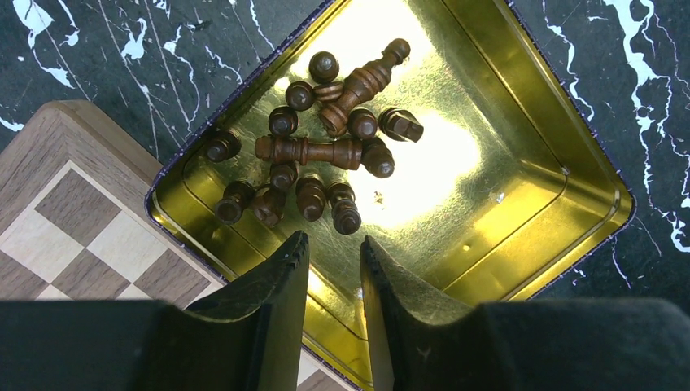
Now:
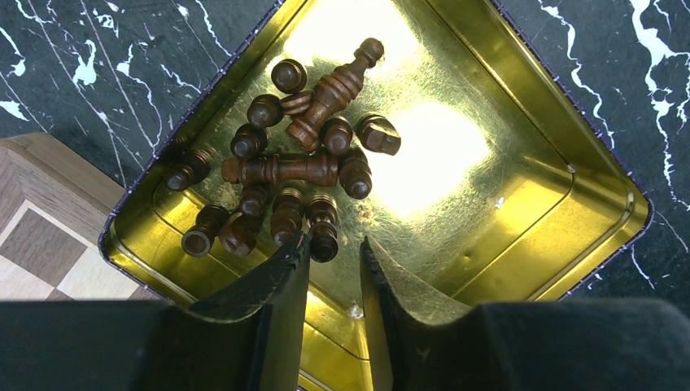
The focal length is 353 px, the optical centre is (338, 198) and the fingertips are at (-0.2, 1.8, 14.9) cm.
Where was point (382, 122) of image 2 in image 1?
[406, 113]
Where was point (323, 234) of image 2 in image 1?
[347, 209]
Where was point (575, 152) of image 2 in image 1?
[570, 155]
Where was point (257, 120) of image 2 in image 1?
[296, 101]
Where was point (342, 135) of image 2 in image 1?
[370, 122]
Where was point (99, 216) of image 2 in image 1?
[136, 181]
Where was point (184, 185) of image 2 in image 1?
[221, 156]
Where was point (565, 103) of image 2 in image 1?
[568, 106]
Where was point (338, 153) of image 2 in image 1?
[365, 138]
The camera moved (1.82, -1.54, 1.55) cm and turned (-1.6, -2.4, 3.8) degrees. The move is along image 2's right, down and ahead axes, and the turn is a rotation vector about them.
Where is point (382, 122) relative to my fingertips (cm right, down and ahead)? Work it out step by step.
Same point in image 1: (406, 113)
Lens distortion: small
Corrected for the turn = (406, 113) rotated by (1.6, 2.4, -3.8) degrees = (416, 97)
Shift in x = 416 - 382 = 34 px
Pixels from centre = 416 - 338 = 78 px
Depth = (focal length * move right - pixels from centre * move ahead) / shift = (353 * 1.82 - 78 * 1.55) / 34 = (642.46 - 120.9) / 34 = 521.56 / 34 = 15.3 cm
Right of the camera = (x - centre x) * depth / focal length = (382 - 338) * 15.3 / 353 = 1.9 cm
Down from the camera = (y - centre y) * depth / focal length = (122 - 198) * 15.3 / 353 = -3.3 cm
Offset = (right, down, depth) - fingertips = (1.9, -3.3, 15.3) - (-0.2, 1.8, 14.9) = (2.1, -5.1, 0.4) cm
Between the fingers? no
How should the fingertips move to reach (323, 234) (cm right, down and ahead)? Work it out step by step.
Same point in image 1: (347, 209)
Lens distortion: small
Corrected for the turn = (347, 209) rotated by (1.6, 2.4, -3.8) degrees = (362, 198)
Shift in x = 362 - 323 = 39 px
Pixels from centre = 362 - 338 = 24 px
Depth = (focal length * move right - pixels from centre * move ahead) / shift = (353 * 1.82 - 24 * 1.55) / 39 = (642.46 - 37.2) / 39 = 605.26 / 39 = 15.5 cm
Right of the camera = (x - centre x) * depth / focal length = (323 - 338) * 15.5 / 353 = -0.7 cm
Down from the camera = (y - centre y) * depth / focal length = (234 - 198) * 15.5 / 353 = 1.6 cm
Offset = (right, down, depth) - fingertips = (-0.7, 1.6, 15.5) - (-0.2, 1.8, 14.9) = (-0.5, -0.2, 0.6) cm
Between the fingers? maybe
